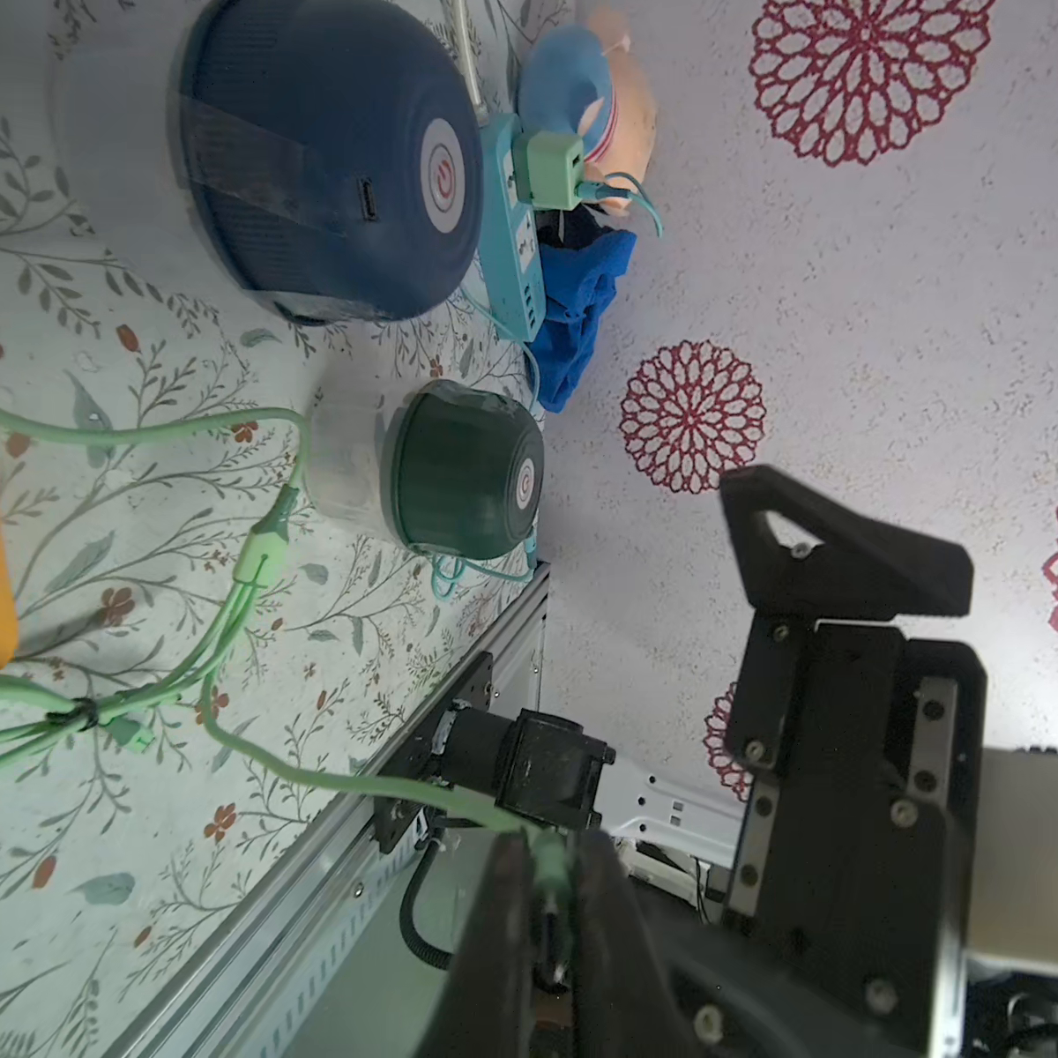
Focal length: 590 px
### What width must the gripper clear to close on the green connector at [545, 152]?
Around 4.8 centimetres

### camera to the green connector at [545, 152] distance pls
Around 40.6 centimetres

